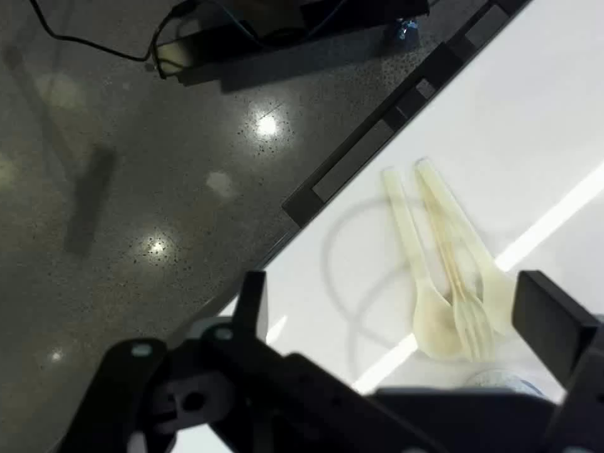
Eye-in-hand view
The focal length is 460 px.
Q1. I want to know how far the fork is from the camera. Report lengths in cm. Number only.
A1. 33.1

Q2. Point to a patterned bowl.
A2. Not in frame.

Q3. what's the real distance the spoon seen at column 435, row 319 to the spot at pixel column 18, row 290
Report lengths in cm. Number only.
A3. 138.4

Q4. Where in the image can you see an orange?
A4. Not in view.

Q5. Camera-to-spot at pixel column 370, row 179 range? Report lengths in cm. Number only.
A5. 33.5

